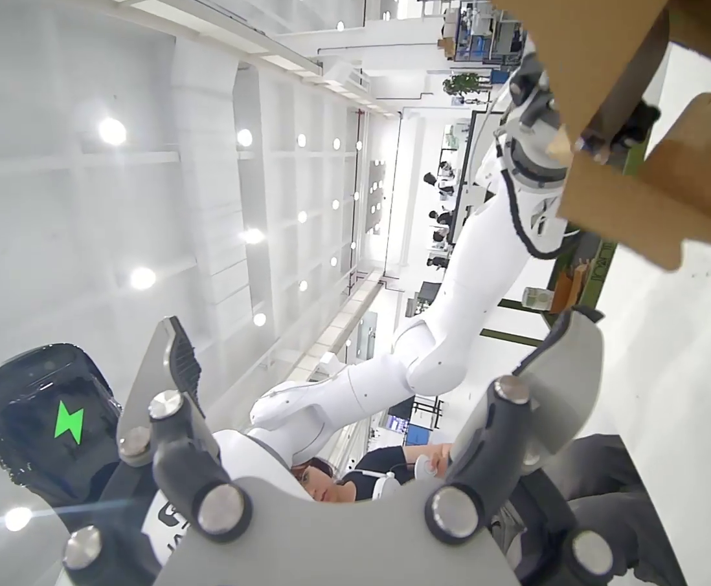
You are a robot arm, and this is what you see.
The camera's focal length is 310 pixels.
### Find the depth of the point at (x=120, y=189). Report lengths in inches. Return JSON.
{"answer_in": 142.6}

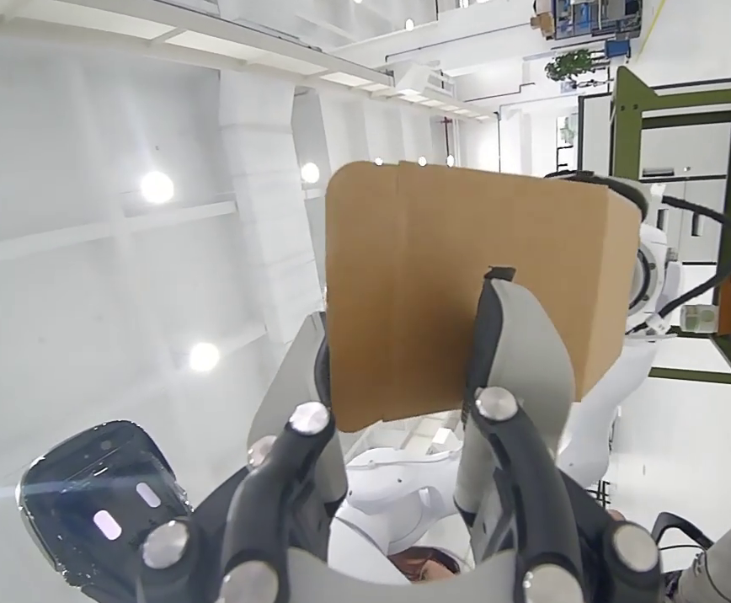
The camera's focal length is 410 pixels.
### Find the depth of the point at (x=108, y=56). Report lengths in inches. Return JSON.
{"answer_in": 152.3}

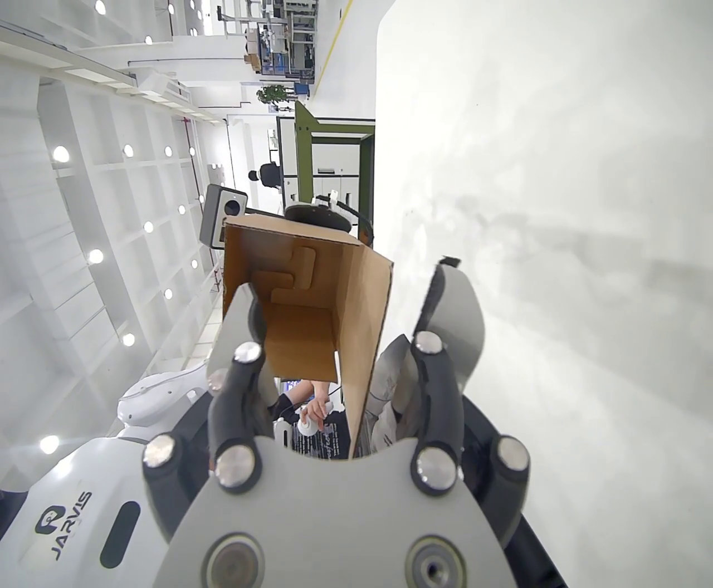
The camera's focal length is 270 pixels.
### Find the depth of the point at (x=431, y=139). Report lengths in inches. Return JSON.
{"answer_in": 14.5}

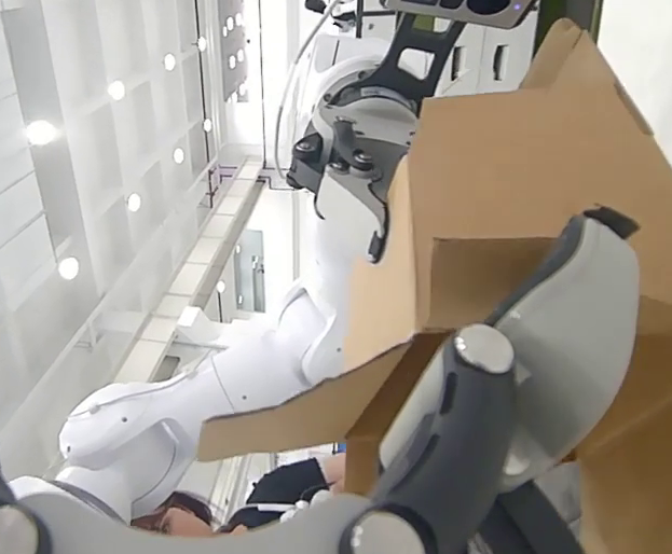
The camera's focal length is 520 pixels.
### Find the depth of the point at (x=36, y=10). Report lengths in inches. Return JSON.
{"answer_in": 155.2}

